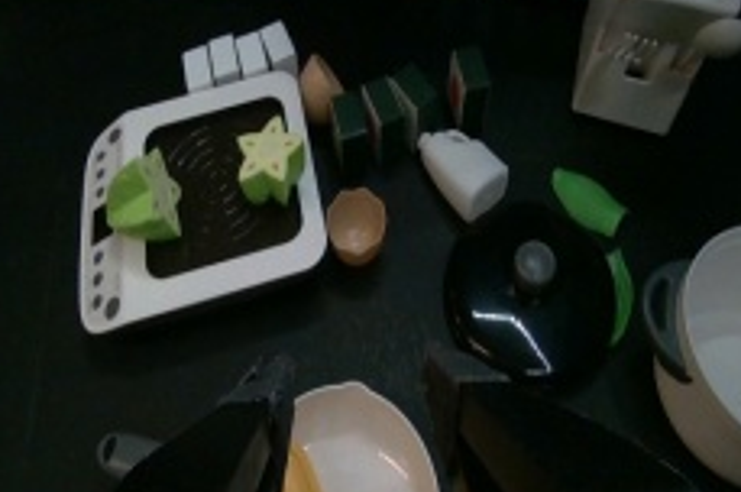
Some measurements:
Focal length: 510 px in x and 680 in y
Width of the black round lid please.
10.7 cm.
What is the distance between the camera and the black round lid?
32.1 cm.
